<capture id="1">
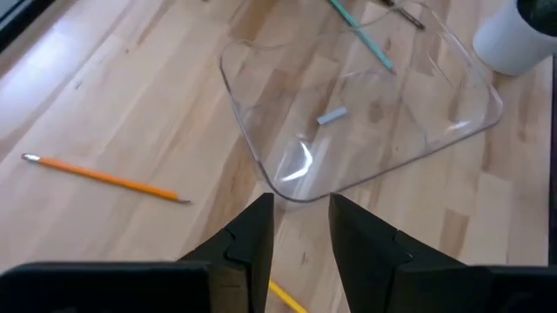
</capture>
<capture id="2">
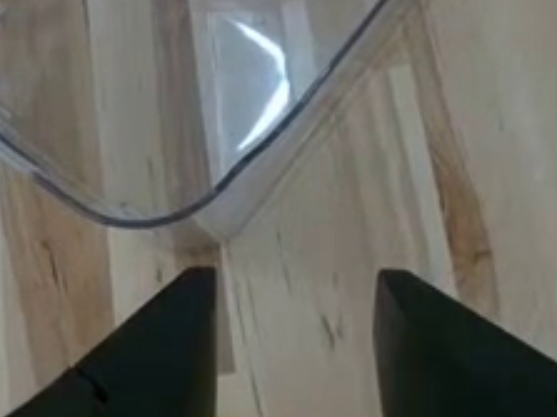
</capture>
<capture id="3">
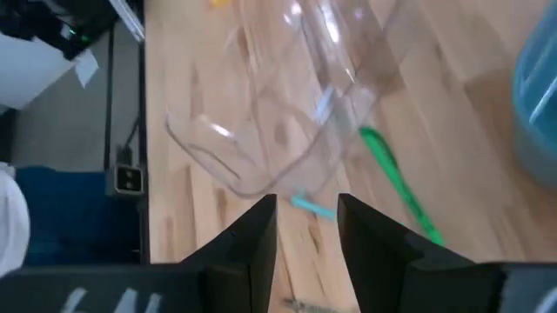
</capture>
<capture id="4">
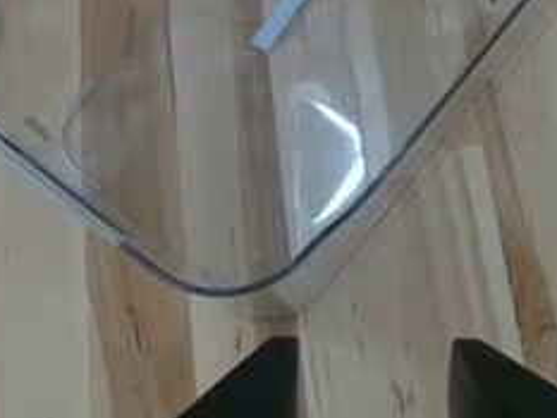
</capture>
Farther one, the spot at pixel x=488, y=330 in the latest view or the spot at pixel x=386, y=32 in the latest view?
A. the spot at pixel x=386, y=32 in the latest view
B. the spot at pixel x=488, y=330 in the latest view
A
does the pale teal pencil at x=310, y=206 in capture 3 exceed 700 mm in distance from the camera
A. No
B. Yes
A
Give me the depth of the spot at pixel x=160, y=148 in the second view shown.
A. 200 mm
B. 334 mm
B
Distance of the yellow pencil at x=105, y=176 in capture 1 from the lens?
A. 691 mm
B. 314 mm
B
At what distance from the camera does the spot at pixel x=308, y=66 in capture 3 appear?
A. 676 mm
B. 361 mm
B
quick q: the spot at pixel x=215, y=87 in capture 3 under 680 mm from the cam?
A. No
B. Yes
B
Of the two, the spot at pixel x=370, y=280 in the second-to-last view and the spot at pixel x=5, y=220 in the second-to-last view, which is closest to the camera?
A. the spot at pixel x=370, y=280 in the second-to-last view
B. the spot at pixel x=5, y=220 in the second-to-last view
A
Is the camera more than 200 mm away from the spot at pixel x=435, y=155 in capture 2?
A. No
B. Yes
B
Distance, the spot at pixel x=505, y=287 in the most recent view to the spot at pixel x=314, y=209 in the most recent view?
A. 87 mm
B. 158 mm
A
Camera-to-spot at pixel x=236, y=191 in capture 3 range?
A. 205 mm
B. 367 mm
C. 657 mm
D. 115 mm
B
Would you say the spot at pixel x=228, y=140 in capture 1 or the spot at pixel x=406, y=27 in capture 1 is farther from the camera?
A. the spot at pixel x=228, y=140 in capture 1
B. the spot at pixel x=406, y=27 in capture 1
B
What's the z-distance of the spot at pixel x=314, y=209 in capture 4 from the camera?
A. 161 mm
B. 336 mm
B
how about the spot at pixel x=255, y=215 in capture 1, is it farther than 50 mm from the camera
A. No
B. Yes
B
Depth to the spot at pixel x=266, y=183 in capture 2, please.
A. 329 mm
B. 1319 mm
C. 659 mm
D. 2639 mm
A
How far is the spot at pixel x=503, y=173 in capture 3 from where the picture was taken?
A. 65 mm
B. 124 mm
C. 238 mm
C
